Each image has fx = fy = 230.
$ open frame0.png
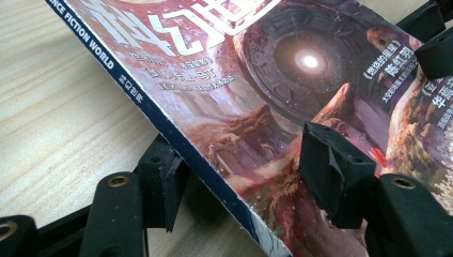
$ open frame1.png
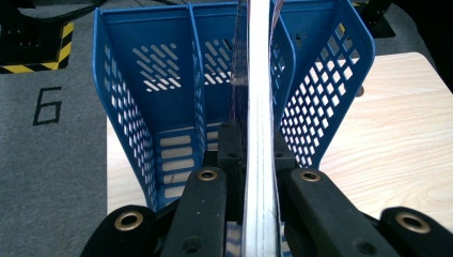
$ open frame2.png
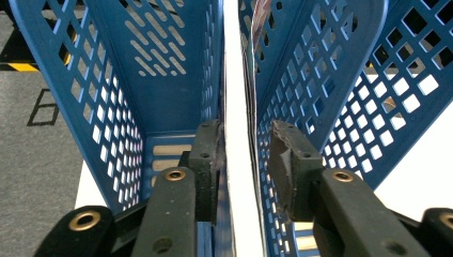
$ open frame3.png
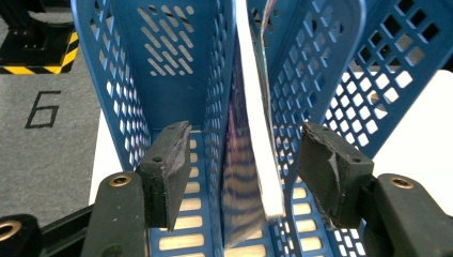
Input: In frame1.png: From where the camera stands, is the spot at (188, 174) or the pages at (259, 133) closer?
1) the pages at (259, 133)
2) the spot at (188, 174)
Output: 1)
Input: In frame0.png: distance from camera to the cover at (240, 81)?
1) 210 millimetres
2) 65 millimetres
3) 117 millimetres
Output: 3)
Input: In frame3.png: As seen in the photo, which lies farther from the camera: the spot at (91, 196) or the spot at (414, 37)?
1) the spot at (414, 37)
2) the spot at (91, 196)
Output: 2)
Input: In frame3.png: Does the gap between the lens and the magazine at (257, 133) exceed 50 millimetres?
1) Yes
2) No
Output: 1)
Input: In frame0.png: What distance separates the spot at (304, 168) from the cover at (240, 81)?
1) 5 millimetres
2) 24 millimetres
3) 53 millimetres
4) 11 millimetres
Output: 3)
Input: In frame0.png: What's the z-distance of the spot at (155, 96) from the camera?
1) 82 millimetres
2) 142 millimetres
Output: 1)
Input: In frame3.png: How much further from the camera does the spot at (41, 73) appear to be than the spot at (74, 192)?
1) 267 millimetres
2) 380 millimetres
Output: 1)
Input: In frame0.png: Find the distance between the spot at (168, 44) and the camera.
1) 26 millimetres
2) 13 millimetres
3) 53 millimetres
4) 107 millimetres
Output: 4)
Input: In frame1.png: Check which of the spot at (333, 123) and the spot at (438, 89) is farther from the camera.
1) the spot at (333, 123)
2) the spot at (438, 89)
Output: 2)
